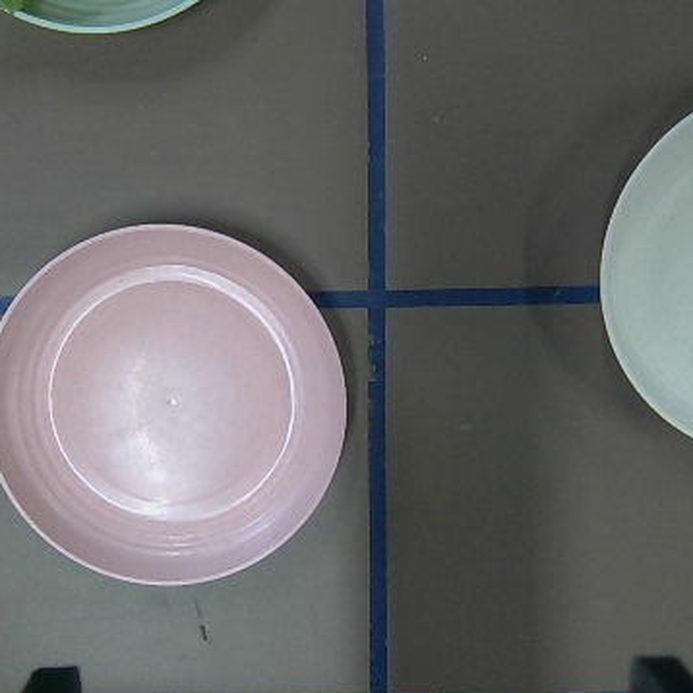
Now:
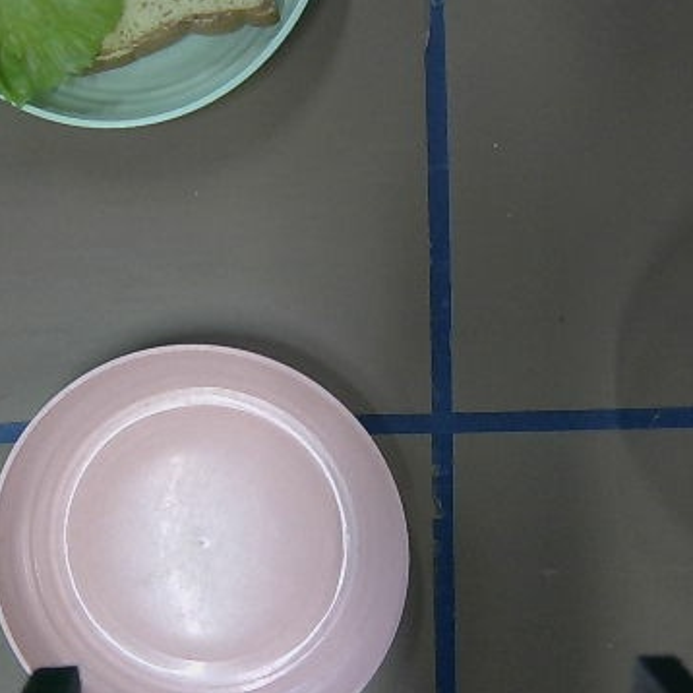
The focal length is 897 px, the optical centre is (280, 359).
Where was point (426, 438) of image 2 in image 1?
[363, 312]
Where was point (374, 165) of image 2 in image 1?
[321, 73]
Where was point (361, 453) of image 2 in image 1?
[307, 323]
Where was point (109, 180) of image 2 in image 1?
[89, 82]
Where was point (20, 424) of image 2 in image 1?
[8, 298]
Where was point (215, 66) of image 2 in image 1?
out of view
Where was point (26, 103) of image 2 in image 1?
[17, 10]
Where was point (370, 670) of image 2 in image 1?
[313, 507]
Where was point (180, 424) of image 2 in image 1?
[151, 298]
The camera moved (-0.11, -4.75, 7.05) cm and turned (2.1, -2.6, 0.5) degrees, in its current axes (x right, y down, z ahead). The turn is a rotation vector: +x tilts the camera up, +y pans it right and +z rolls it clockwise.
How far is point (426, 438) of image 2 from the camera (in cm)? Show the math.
In image 1: (363, 312)
Lens distortion: small
Corrected for the turn = (363, 312) rotated by (-2.1, 2.6, -0.5) degrees = (404, 344)
Disparity in y = 344 − 438 = -94 px
Pixels from centre = 344 − 359 = -15 px
Depth = (focal length × move down − pixels from centre × move ahead) ÷ disparity = (897 × (-4.75) − (-15) × 7.05) ÷ (-94) = (-4260.75 − (-105.75)) ÷ (-94) = -4155 ÷ (-94) = 44.2 cm
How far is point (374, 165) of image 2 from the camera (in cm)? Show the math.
In image 1: (321, 73)
Lens distortion: small
Corrected for the turn = (321, 73) rotated by (-2.1, 2.6, -0.5) degrees = (359, 107)
Disparity in y = 107 − 165 = -58 px
Pixels from centre = 107 − 359 = -252 px
Depth = (focal length × move down − pixels from centre × move ahead) ÷ disparity = (897 × (-4.75) − (-252) × 7.05) ÷ (-58) = (-4260.75 − (-1776.6)) ÷ (-58) = -2484.15 ÷ (-58) = 42.8 cm
